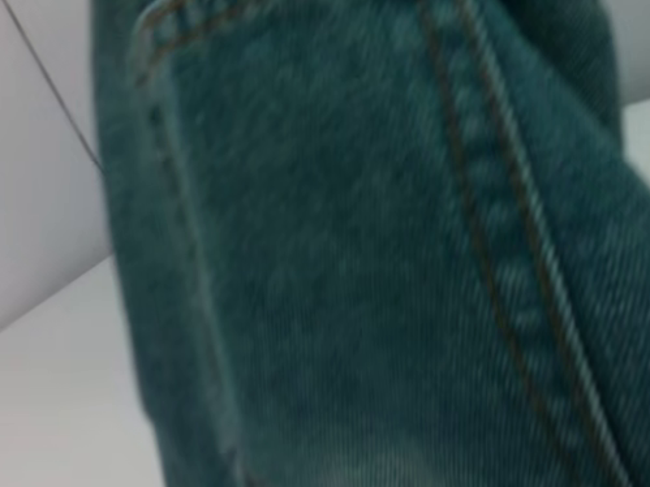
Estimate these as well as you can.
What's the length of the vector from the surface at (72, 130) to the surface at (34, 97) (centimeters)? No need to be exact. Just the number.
6
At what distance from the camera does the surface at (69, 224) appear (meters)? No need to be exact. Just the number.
1.01
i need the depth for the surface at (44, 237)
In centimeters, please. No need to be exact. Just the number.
98
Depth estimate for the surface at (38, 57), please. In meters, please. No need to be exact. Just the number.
0.98
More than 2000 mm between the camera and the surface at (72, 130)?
no
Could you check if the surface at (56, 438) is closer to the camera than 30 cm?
no
